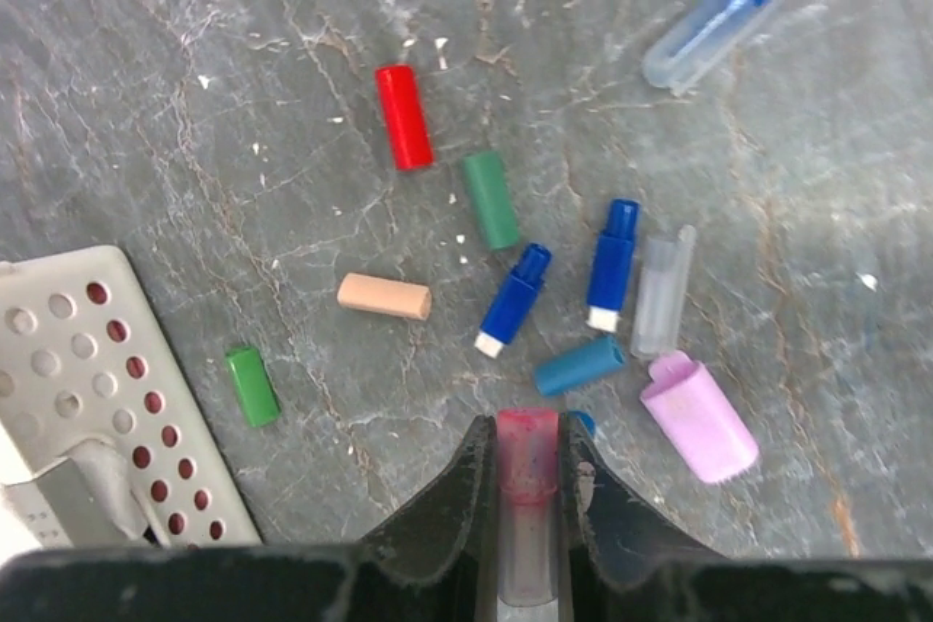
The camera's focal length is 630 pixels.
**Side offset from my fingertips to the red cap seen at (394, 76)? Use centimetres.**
4.1 centimetres to the left

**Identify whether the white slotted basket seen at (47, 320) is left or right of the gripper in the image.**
left

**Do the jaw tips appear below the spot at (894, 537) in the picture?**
no

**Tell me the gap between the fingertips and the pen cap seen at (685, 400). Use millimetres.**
73 millimetres

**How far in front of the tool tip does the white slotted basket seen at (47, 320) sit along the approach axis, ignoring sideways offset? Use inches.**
2.2 inches

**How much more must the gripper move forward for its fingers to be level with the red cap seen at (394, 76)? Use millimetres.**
105 millimetres

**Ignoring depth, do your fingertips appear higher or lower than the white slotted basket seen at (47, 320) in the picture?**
lower

